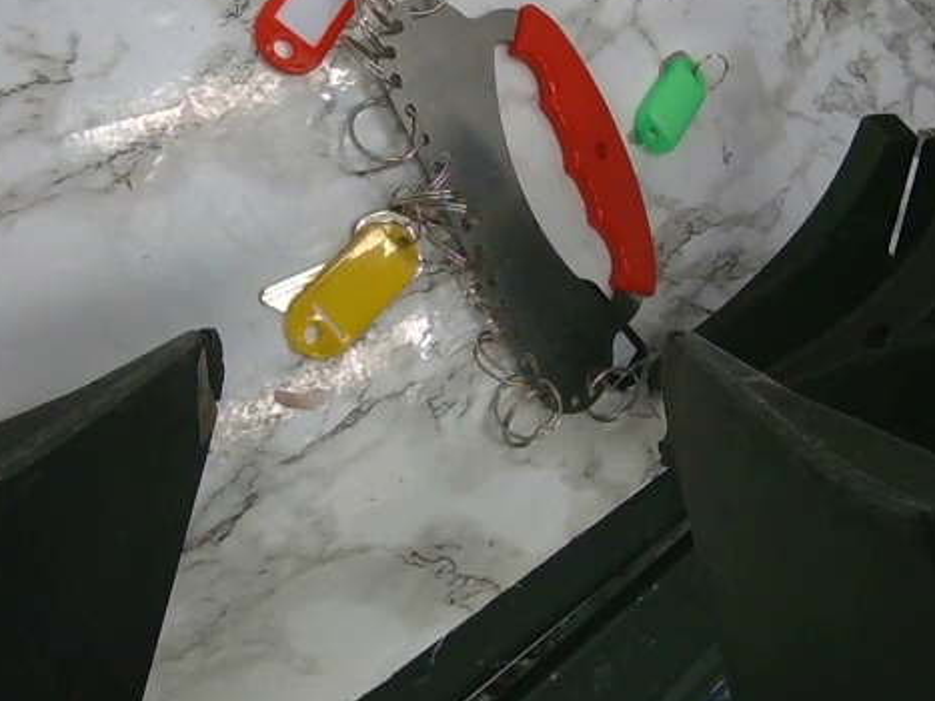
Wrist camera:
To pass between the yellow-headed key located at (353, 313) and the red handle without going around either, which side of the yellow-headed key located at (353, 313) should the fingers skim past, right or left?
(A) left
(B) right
B
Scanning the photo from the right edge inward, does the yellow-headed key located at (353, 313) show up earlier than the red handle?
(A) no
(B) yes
A
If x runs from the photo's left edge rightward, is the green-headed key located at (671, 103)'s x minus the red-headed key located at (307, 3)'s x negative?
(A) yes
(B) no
B
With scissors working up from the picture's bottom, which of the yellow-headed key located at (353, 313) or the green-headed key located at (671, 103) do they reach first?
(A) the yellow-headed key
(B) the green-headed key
A
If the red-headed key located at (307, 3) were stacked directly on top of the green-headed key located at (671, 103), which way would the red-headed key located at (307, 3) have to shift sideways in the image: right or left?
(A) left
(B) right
B
